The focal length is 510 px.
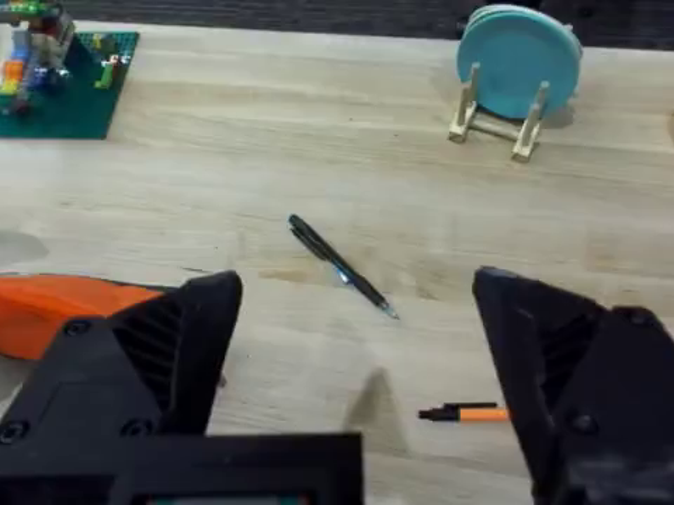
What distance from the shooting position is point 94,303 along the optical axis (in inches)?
16.85

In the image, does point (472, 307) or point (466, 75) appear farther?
point (466, 75)

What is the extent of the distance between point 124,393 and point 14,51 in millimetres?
577

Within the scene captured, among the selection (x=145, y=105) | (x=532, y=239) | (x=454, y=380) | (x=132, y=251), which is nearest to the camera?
(x=454, y=380)

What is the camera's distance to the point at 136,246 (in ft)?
1.73

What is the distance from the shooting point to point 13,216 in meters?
0.56

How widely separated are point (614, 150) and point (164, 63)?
51.4 cm

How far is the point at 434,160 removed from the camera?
0.52 m

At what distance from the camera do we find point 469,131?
1.744 ft

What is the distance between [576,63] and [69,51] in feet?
1.86

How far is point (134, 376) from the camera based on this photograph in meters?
0.13

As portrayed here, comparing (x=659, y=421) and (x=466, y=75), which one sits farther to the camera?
(x=466, y=75)

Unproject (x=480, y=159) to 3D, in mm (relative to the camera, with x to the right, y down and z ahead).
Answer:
(147, -95, 517)

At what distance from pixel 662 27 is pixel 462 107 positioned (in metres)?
1.54

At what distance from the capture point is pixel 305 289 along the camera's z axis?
1.595 ft

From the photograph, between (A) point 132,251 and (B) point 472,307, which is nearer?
(B) point 472,307

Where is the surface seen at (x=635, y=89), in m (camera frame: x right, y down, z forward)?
(0.314, -0.173, 0.527)

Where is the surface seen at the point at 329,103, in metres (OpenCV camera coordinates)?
(-0.008, -0.166, 0.569)

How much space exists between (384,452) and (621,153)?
367 mm

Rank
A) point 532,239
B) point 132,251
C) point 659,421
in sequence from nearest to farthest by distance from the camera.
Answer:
point 659,421, point 532,239, point 132,251

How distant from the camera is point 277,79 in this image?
1.939 feet

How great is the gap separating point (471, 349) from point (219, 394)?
22.4 centimetres

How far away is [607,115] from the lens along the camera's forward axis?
1.701 ft
